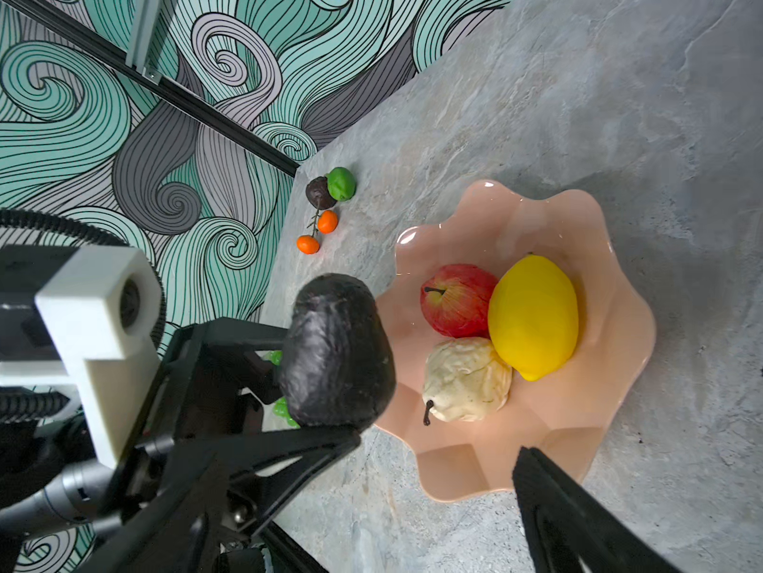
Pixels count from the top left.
In the gripper's frame, the avocado @ (337, 357) sits relative to its pointing line, up or down, at 1 mm up.
Aligning the TCP with the avocado @ (337, 357) requires a shift to the left.
Seen from the wrist camera, the apple @ (455, 300) is offset from the fingertips by 76 mm to the right.
